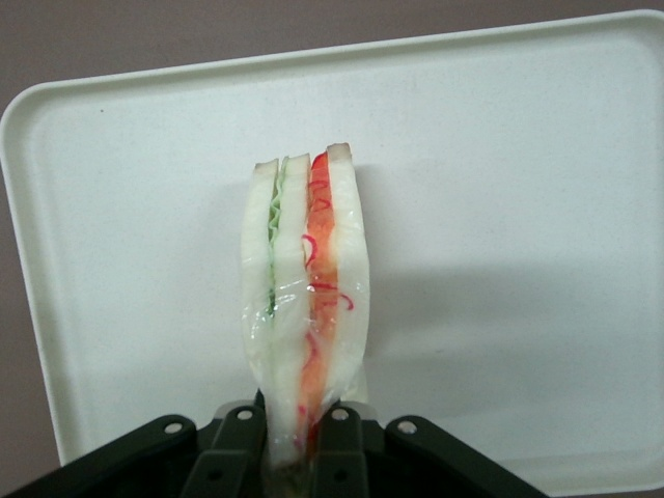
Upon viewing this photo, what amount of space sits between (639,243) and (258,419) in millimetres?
234

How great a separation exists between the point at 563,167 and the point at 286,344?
192 millimetres

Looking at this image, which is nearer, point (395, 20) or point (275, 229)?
point (275, 229)

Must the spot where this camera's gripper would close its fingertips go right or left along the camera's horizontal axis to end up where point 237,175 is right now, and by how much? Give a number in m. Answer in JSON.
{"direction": "left", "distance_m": 0.044}

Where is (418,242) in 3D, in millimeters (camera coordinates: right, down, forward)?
(48, -7, 232)

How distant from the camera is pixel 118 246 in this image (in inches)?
9.33

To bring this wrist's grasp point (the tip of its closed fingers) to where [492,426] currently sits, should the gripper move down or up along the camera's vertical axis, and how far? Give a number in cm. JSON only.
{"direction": "down", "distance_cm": 5.2}

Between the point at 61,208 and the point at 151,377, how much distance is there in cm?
11.4

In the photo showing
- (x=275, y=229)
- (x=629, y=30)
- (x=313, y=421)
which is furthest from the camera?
(x=629, y=30)

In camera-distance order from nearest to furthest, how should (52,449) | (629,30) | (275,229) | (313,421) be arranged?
(313,421) < (275,229) < (629,30) < (52,449)

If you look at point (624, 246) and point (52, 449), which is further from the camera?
point (52, 449)

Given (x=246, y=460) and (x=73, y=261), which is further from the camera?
(x=73, y=261)

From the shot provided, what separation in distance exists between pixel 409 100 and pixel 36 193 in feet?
0.727

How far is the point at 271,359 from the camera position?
0.126 m

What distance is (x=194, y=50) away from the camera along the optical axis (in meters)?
0.226

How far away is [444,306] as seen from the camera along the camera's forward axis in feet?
0.772

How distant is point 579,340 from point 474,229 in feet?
0.301

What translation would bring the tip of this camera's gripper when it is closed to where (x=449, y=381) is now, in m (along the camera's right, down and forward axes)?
(0.081, 0.023, 0.076)

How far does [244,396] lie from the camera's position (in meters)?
0.245

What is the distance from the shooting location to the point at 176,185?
0.762ft

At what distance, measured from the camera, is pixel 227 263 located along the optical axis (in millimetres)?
236

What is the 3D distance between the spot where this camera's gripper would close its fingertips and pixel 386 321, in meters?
0.086

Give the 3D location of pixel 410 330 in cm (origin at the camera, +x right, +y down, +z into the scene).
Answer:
(4.4, 4.5, 23.7)

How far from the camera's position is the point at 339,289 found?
0.136 metres

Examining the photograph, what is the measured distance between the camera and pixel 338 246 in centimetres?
14.2

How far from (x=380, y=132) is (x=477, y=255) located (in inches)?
3.54

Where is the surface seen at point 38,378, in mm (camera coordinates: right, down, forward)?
(-185, 77, 249)
